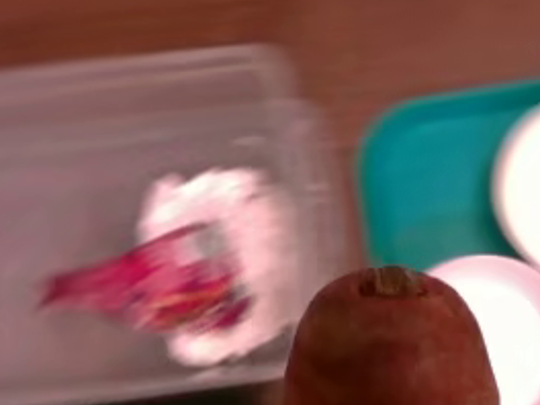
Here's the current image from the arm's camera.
From the viewpoint of this photo, point x=158, y=23 is fifty-two centimetres away.
Measured point to point, point x=140, y=248 and point x=158, y=23 are eighteen centimetres apart.
In this image, the depth of point x=23, y=148 is roughly fifty centimetres.
As far as I can tell, point x=371, y=389 is seven centimetres from the camera.
Taking depth into account, point x=530, y=242 and point x=215, y=252 are nineteen centimetres apart.
Point x=140, y=248 has a depth from the camera of forty-three centimetres.
The distance from the camera to point x=367, y=358 is seven centimetres.
